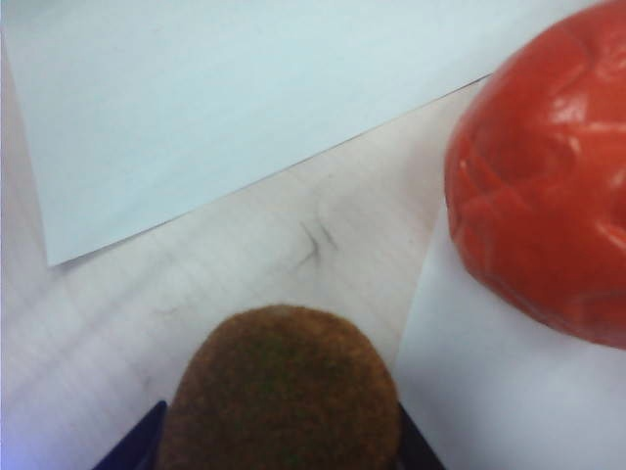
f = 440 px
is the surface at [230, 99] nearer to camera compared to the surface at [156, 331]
no
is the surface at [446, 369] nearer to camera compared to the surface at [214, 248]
yes
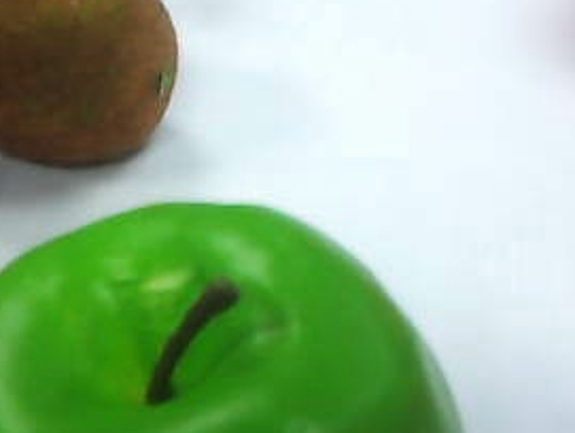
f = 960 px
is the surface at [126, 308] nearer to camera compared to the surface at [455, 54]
yes
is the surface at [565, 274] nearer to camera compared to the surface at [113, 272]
no
